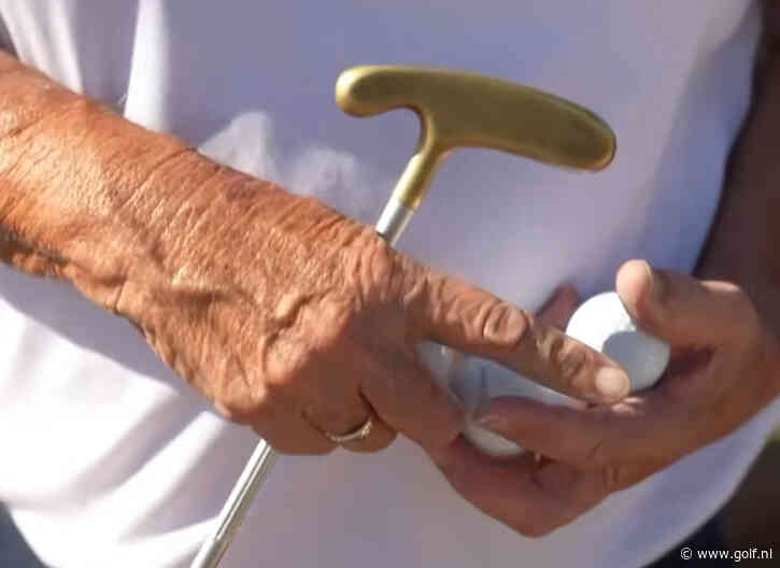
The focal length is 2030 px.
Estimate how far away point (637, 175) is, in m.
0.883
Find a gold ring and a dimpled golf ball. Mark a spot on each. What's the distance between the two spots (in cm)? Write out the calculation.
Gold ring: pixel (353, 434), depth ≈ 80.7 cm
Dimpled golf ball: pixel (620, 339), depth ≈ 82.3 cm
Gap in the image plane ≈ 11.4 cm
Depth gap = 82.3 - 80.7 = 1.6 cm
Distance = √(gap in the image plane² + depth gap²) = √(11.4² + 1.6²) = 11.5 cm
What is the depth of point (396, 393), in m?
0.783
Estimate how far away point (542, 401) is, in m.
0.819
